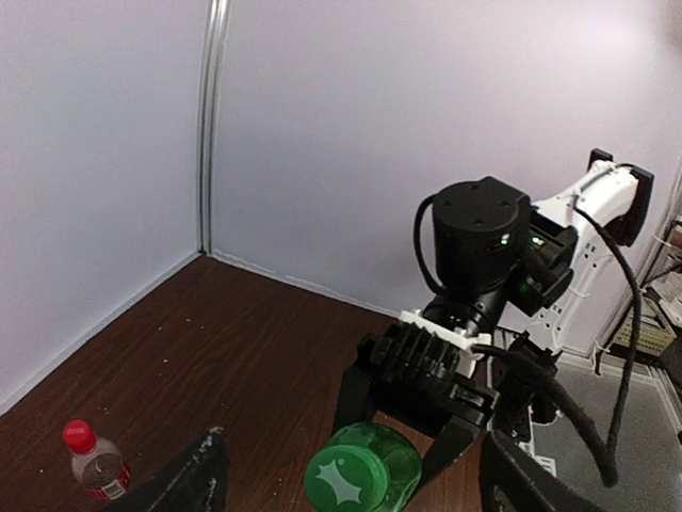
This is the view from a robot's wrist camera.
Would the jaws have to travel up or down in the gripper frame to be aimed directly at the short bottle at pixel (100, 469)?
Move the gripper down.
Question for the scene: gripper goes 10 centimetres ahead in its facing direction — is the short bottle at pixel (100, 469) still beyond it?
No
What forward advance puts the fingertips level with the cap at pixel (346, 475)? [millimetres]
Roughly 23 millimetres ahead of the tips.
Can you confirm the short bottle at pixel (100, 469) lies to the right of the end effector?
No
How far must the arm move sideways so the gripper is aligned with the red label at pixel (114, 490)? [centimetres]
Around 24.5 centimetres left.
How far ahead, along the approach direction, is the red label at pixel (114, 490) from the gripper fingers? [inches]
Close to 3.2 inches.
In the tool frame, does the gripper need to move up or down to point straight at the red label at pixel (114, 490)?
It's down.
